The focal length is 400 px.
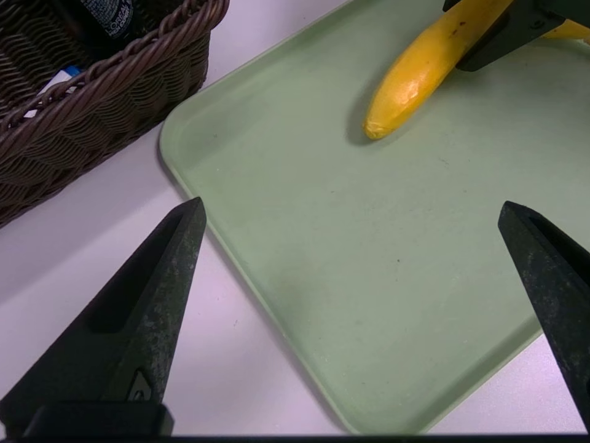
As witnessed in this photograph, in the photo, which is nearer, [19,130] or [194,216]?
[194,216]

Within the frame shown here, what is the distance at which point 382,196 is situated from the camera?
0.273 m

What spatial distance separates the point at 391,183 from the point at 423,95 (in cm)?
6.3

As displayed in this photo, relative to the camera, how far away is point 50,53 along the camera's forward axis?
31.3 centimetres

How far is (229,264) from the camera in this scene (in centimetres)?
27.3

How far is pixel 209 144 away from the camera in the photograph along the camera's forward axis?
29.6 centimetres

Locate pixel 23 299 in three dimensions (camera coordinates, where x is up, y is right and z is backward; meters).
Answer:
(-0.053, -0.184, -0.278)

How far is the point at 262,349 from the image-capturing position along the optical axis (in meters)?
0.254

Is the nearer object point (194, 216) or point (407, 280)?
point (194, 216)

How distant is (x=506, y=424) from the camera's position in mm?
228

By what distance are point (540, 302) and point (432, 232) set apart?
170 mm

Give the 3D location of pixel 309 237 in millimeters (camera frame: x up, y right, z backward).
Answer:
(-11, 10, -270)

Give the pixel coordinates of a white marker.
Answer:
[60, 78]

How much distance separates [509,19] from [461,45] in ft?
0.127

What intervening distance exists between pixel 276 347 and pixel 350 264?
7.2 cm

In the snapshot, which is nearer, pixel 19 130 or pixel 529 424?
pixel 19 130

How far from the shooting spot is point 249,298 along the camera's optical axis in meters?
0.265

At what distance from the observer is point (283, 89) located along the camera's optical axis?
305 millimetres
